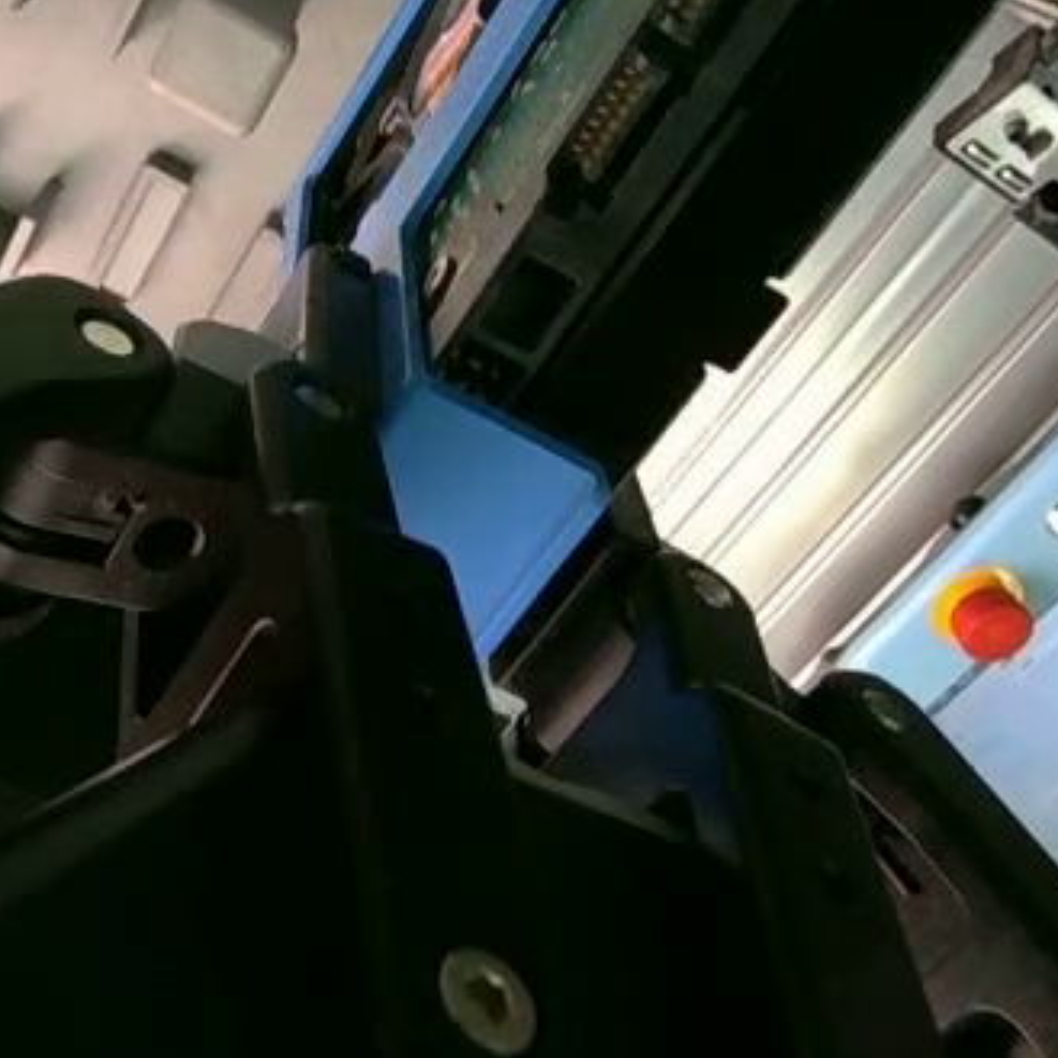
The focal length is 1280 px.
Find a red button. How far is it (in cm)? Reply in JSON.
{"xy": [988, 625], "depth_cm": 49.4}
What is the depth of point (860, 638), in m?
0.528
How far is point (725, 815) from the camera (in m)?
0.095
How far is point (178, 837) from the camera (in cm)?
7.5
